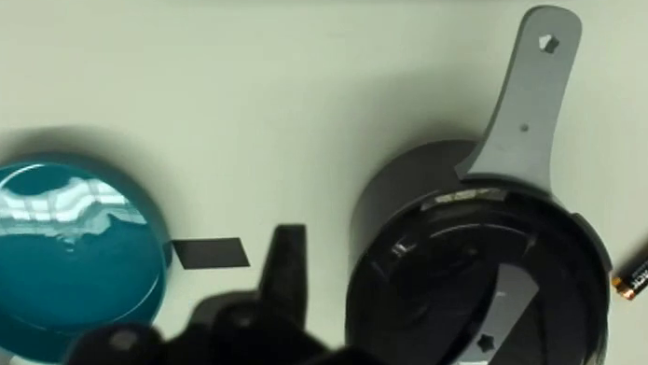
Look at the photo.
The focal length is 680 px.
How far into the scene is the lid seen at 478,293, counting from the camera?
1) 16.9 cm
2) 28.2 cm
2)
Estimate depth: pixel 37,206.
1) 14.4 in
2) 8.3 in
1)
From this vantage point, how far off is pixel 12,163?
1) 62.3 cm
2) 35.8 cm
2)
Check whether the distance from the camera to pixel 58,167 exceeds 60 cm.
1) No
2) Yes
1)
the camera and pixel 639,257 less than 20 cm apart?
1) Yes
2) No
2)
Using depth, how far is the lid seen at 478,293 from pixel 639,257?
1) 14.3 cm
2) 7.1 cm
1)
